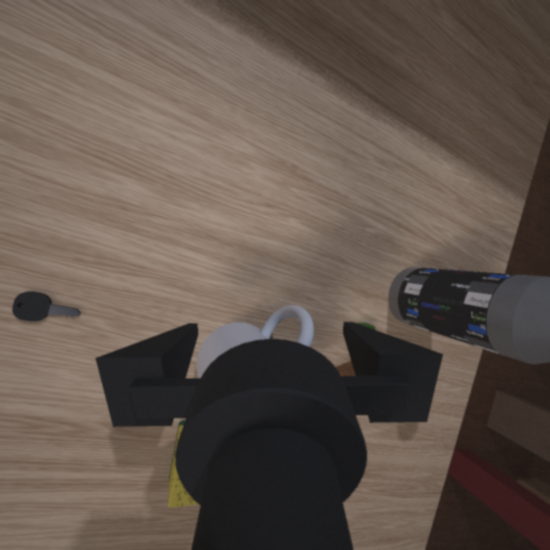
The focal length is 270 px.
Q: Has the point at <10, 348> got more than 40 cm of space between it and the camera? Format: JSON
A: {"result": false}
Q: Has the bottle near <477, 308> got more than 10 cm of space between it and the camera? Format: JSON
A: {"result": true}
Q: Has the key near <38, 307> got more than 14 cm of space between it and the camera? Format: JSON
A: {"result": true}
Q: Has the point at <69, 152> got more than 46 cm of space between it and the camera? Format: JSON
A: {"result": false}
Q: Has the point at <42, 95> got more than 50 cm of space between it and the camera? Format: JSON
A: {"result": false}
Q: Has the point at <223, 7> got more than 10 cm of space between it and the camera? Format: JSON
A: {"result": true}
